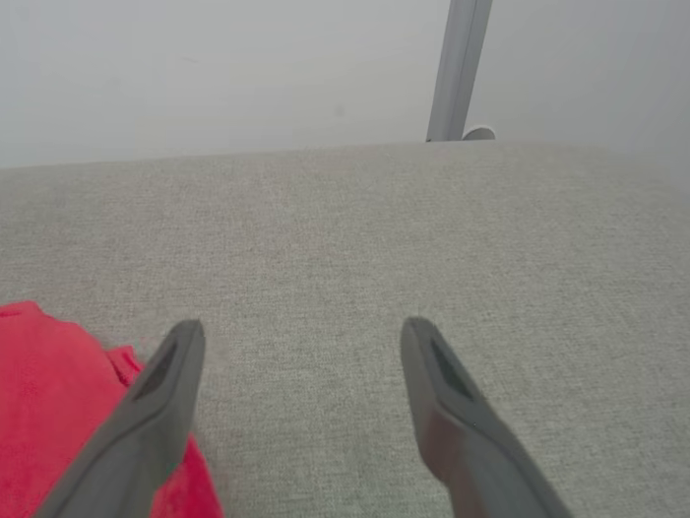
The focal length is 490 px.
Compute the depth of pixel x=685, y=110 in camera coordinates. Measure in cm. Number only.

75

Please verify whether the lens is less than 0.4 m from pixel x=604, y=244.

yes

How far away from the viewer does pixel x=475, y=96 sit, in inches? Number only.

26

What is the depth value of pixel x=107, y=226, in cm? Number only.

29

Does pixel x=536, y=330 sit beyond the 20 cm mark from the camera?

yes

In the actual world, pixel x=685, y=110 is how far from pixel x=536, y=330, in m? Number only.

0.69

